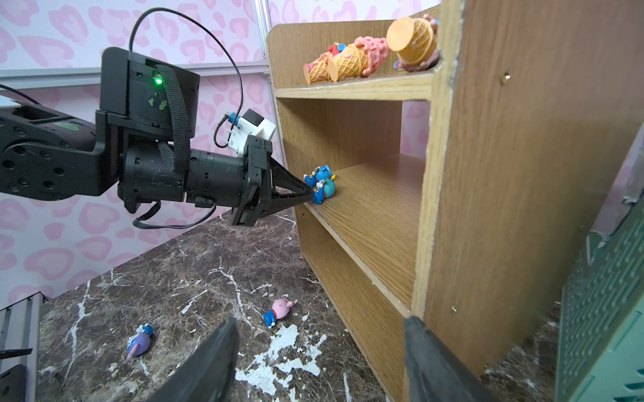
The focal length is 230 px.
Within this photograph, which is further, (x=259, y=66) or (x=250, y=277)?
(x=259, y=66)

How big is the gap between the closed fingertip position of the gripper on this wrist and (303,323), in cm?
30.8

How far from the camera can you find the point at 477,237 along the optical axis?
5.99 inches

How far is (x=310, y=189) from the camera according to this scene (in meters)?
0.32

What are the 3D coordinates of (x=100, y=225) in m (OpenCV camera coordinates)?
(-0.543, 0.054, 0.557)

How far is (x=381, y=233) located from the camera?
0.862 feet

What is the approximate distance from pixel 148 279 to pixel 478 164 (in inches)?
24.83

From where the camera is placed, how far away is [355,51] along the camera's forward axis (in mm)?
243

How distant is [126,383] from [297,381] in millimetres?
249

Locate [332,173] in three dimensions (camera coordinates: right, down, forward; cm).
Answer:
(2.6, -5.4, 45.0)

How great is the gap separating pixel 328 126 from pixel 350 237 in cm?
22.8

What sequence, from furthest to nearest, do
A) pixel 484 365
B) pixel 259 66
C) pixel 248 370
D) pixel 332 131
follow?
1. pixel 259 66
2. pixel 332 131
3. pixel 248 370
4. pixel 484 365

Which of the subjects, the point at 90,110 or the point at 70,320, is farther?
the point at 90,110

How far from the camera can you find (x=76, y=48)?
47.0cm

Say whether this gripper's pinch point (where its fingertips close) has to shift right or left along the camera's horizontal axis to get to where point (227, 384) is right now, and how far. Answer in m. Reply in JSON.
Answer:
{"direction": "left", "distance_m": 0.035}

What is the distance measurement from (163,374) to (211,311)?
10.2 cm

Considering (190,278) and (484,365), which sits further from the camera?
(190,278)

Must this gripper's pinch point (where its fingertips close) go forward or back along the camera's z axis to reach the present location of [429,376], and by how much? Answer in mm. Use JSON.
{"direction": "back", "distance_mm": 20}

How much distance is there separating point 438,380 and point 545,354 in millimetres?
365

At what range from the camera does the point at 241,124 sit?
0.30 m

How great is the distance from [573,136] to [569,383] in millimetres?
241

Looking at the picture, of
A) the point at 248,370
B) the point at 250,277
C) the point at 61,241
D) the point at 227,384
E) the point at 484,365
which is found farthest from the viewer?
the point at 61,241

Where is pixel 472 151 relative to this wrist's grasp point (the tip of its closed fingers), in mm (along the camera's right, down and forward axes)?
(80, -76, 23)

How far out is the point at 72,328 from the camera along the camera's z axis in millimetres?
413

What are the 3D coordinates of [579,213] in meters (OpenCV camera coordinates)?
(0.255, 0.011, 0.221)

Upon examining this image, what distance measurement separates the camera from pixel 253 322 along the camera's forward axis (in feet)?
1.25

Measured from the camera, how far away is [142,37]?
541 mm
